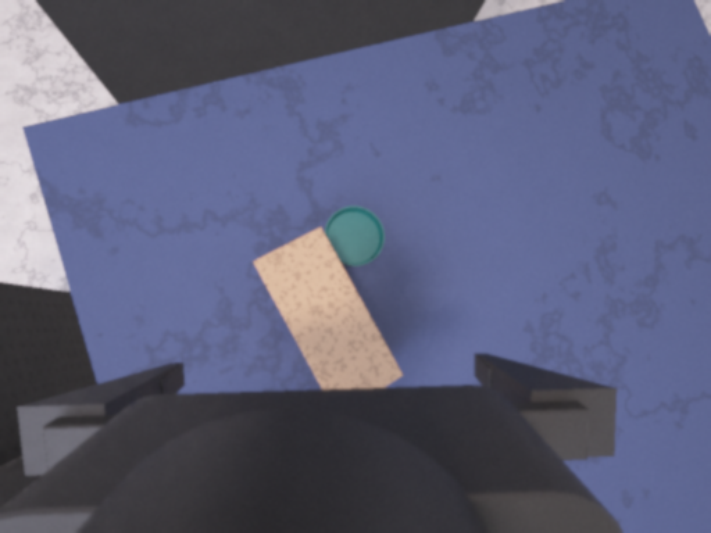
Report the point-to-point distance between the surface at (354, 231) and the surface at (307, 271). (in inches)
Approx. 4 inches.
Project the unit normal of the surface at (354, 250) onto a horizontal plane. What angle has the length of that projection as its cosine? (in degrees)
Approx. 90 deg.
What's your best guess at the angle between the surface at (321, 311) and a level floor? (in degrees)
Approx. 0 deg.
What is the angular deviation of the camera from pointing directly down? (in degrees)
Approx. 12 deg.
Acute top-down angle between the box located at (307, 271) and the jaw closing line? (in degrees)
Approx. 62 deg.
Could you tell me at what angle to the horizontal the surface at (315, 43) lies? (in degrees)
Approx. 90 deg.
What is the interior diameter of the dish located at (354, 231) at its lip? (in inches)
Approx. 2 inches.
